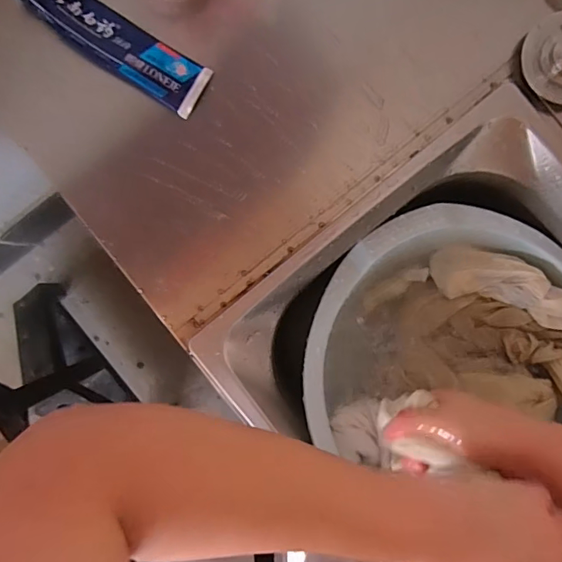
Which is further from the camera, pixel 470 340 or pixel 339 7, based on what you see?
pixel 470 340

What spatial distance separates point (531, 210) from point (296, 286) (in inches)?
10.27

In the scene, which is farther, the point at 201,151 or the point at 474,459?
the point at 201,151

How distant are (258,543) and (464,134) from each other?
15.23 inches

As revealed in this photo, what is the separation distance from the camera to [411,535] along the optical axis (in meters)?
0.287

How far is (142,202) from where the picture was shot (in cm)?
44.6

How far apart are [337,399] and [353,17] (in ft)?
1.316

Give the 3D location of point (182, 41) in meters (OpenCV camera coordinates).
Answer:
(-0.095, -0.231, 0.450)

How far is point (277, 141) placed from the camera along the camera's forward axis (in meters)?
0.446

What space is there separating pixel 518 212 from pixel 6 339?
46.97 inches

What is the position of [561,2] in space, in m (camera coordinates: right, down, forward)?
(0.271, -0.270, 0.462)

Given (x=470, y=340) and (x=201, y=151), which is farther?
(x=470, y=340)

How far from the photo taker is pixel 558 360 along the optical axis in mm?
520

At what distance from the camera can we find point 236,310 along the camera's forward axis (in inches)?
17.67

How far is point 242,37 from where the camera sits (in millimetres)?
452

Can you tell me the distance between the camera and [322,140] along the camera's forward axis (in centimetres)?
44.9

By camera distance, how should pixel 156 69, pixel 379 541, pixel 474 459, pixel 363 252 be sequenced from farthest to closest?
pixel 363 252 → pixel 156 69 → pixel 474 459 → pixel 379 541

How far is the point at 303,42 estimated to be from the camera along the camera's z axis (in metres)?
0.452

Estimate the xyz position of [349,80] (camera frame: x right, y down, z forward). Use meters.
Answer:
(0.065, -0.191, 0.449)

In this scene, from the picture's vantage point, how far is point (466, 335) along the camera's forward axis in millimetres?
551

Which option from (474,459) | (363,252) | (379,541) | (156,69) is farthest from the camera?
(363,252)

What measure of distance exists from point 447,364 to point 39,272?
106.4 centimetres

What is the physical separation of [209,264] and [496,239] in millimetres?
307
